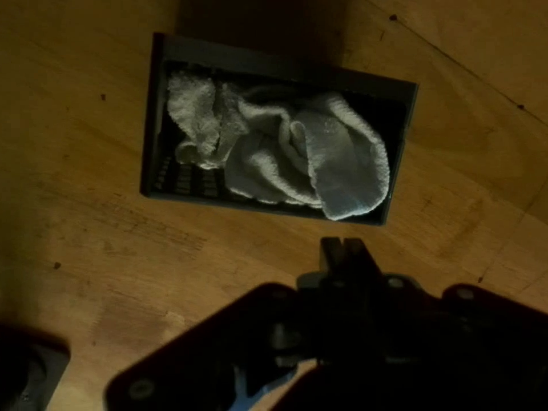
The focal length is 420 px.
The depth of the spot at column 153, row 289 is 36.5 cm.
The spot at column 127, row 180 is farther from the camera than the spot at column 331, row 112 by 11.1 cm.
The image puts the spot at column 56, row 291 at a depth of 35.0 cm.
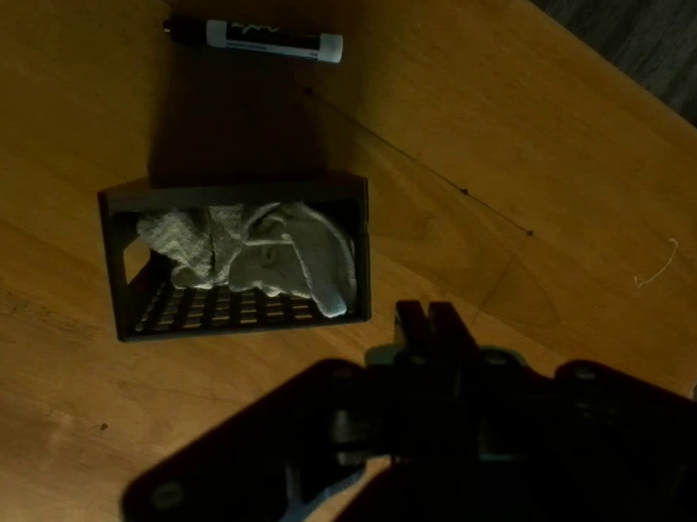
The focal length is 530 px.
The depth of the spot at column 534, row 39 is 40.9 cm.
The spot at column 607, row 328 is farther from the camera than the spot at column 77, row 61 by 11.9 cm.
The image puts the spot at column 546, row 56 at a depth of 41.4 cm.
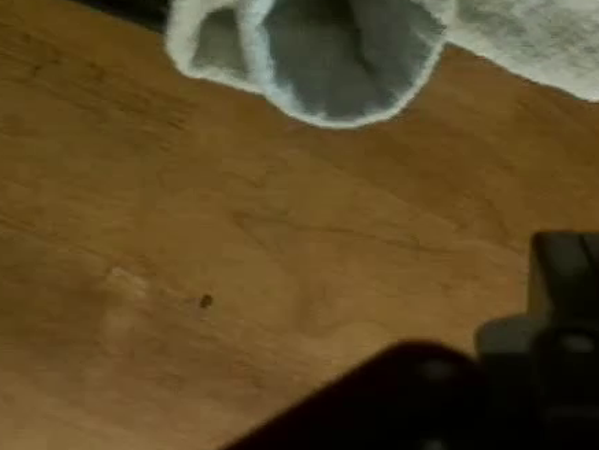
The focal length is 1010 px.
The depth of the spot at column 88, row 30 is 37.9 cm.
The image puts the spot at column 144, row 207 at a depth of 40.4 cm.
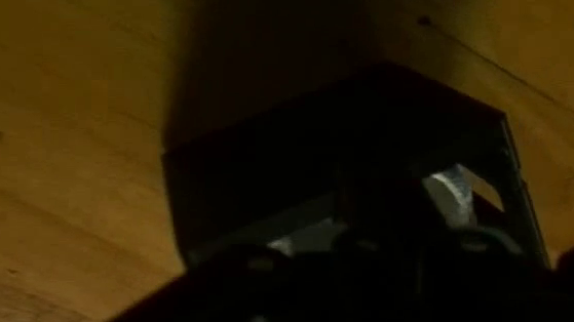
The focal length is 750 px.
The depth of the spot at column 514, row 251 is 13.2 cm.
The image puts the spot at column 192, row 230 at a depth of 30.2 cm.
